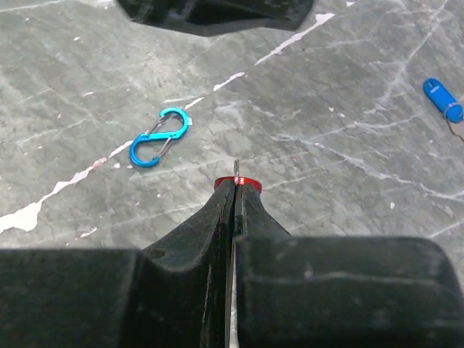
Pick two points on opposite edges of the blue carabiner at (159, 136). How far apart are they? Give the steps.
Physical size ≈ 5.2 cm
Edge pixels: (134, 164), (184, 111)
Apparent size = √((184 − 134)² + (164 − 111)²) = 73 px
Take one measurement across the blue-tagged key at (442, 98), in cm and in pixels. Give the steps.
Physical size ≈ 4.9 cm
Edge pixels: (426, 80), (462, 121)
Apparent size = √((462 − 426)² + (121 − 80)²) = 55 px
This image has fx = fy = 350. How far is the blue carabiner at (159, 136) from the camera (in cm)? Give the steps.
Distance from the camera = focal length × physical size ÷ apparent size = 350 × 5.2 ÷ 73 = 24.9 cm
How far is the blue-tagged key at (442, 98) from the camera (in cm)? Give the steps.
Distance from the camera = focal length × physical size ÷ apparent size = 350 × 4.9 ÷ 55 = 31.2 cm
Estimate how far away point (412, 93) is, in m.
0.327
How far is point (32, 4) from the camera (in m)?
0.269
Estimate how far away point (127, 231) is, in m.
0.237
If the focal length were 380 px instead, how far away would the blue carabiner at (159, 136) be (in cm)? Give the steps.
Distance from the camera = focal length × physical size ÷ apparent size = 380 × 5.2 ÷ 73 = 27.1 cm
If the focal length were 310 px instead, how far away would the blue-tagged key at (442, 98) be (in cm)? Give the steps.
Distance from the camera = focal length × physical size ÷ apparent size = 310 × 4.9 ÷ 55 = 27.6 cm
